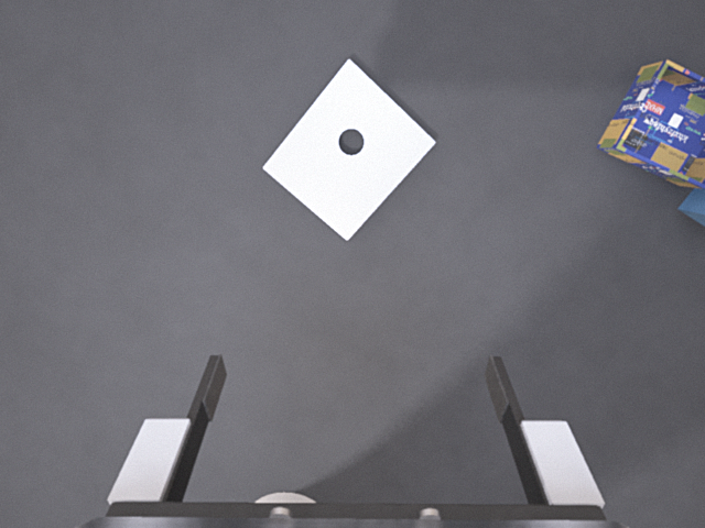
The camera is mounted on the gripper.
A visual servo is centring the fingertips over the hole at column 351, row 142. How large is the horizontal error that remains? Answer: Around 8 centimeters.
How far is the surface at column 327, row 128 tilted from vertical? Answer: Around 90 degrees.
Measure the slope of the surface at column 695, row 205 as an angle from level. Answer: Around 90 degrees.
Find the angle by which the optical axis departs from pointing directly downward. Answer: Around 17 degrees.
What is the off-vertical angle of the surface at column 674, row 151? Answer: Around 90 degrees.
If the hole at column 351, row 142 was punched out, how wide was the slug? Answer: Around 2 centimeters.
